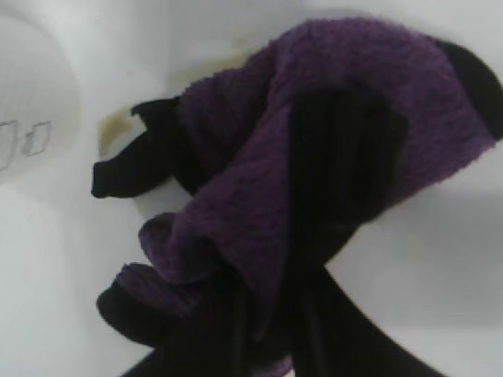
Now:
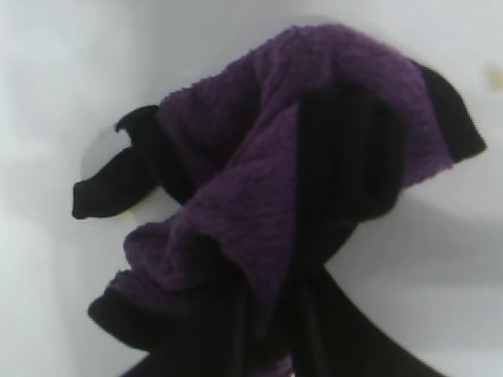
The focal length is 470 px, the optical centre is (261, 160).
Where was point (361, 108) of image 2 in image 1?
moved
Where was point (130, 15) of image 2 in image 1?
out of view
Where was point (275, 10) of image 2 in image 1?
out of view
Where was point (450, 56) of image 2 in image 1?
out of view
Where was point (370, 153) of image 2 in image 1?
moved
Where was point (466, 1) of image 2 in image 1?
out of view
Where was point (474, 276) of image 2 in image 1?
out of view
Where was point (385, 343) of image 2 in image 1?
on the gripper
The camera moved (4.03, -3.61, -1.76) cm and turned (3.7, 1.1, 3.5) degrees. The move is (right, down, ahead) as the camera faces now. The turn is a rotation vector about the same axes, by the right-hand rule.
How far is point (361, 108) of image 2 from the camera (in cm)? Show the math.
In image 1: it moved, so can't triangulate
Depth ≈ 10.8 cm
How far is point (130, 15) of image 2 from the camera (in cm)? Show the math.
In image 1: out of view, so can't triangulate
Depth ≈ 14.4 cm
